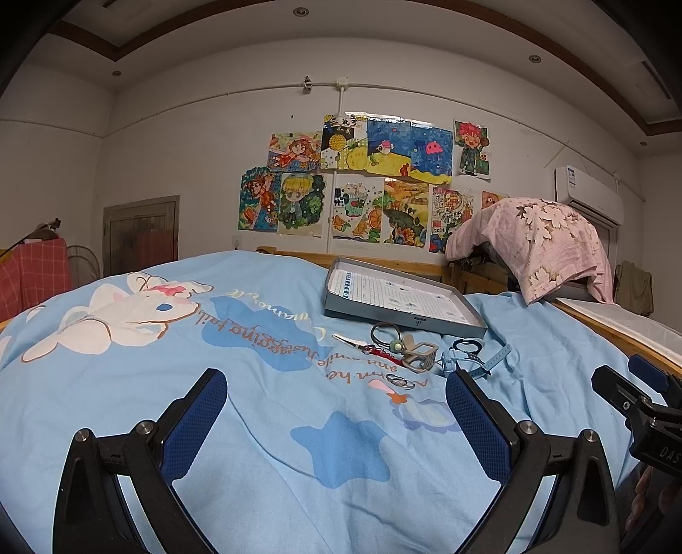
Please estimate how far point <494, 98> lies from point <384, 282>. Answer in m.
Measured in 3D, the distance from point <494, 98> to point <384, 282> is 1.59 meters.
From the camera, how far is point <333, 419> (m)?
Point <333, 419> lies at roughly 0.23 meters from the camera.
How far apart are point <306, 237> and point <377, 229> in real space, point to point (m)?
Measured point to point, point <306, 237> and point <377, 229> are 0.39 meters apart.
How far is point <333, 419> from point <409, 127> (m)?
The 3D distance between point <333, 419> and point <409, 127> comes to 1.53 meters.
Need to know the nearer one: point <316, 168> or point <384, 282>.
Between point <316, 168> and point <384, 282>, the one closer to the camera is point <384, 282>.
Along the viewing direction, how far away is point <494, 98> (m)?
In this image, the depth of point <494, 98> is roughly 1.10 meters.
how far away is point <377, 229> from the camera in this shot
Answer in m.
In camera coordinates, point <377, 229> has a depth of 1.38 meters.
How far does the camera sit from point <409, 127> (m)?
The camera is separated from point <409, 127> by 1.22 meters.
